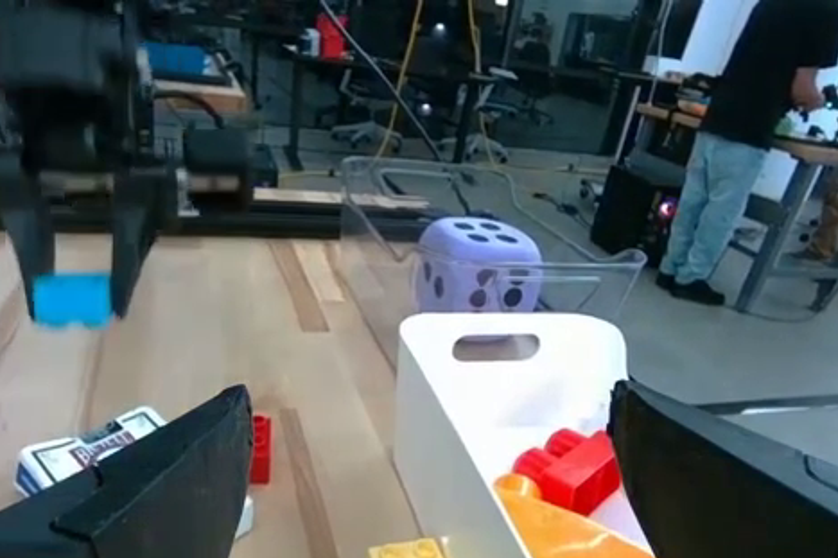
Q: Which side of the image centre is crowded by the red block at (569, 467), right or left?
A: right
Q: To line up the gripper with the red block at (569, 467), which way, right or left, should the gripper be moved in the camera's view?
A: right
